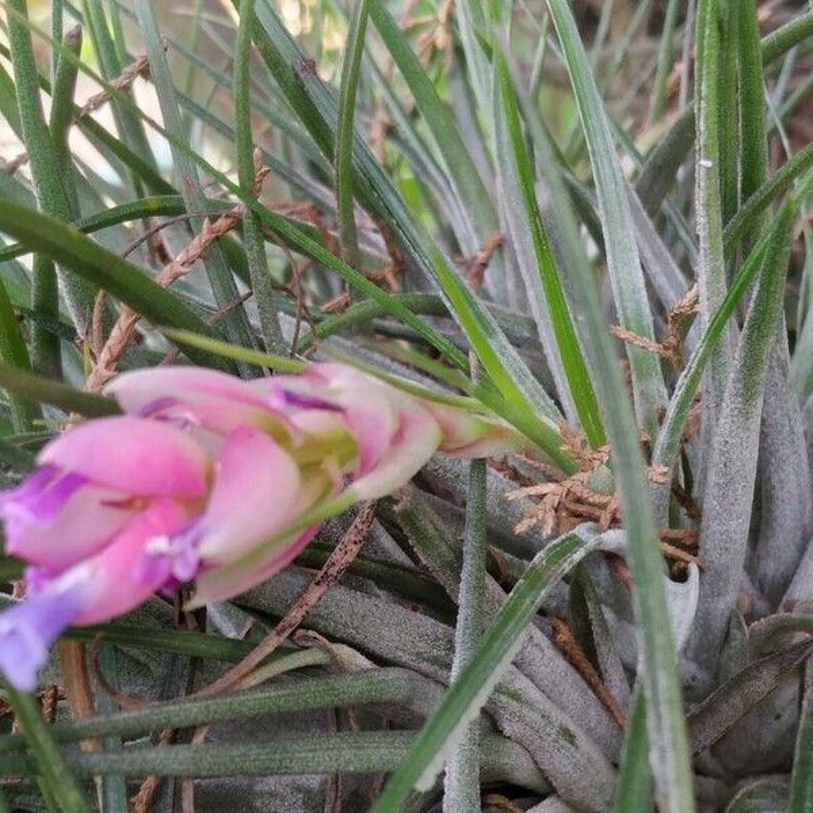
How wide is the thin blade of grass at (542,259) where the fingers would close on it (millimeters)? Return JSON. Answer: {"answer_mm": 5}
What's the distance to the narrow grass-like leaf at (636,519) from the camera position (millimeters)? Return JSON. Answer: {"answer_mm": 159}
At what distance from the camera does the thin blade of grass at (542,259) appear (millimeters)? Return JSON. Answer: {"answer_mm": 231}
